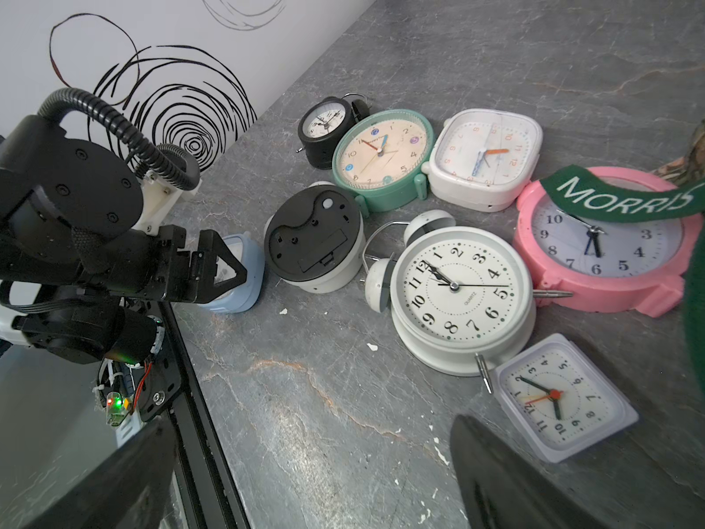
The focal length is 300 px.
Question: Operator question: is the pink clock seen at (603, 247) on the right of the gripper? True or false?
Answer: True.

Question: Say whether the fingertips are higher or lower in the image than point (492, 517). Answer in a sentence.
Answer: In the image, the fingertips appear higher than point (492, 517).

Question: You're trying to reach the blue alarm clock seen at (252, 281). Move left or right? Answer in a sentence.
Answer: To bring the tool in line with the blue alarm clock seen at (252, 281), nudge it left.

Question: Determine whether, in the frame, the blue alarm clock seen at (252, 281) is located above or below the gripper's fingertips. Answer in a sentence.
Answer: In the frame, the blue alarm clock seen at (252, 281) is above the gripper's fingertips.

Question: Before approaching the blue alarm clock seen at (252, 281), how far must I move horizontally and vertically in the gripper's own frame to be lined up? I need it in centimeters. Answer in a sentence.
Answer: The in-plane displacement from the gripper axis to the blue alarm clock seen at (252, 281) amounts to 7.5 cm left and 9.0 cm down.

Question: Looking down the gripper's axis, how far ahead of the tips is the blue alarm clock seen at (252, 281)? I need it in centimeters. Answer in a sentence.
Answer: To be level with the blue alarm clock seen at (252, 281), the gripper must still advance 24.9 cm.

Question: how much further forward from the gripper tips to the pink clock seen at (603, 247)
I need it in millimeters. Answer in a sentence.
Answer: Along where the gripper points, the separation between its tips and the pink clock seen at (603, 247) is 148 mm.

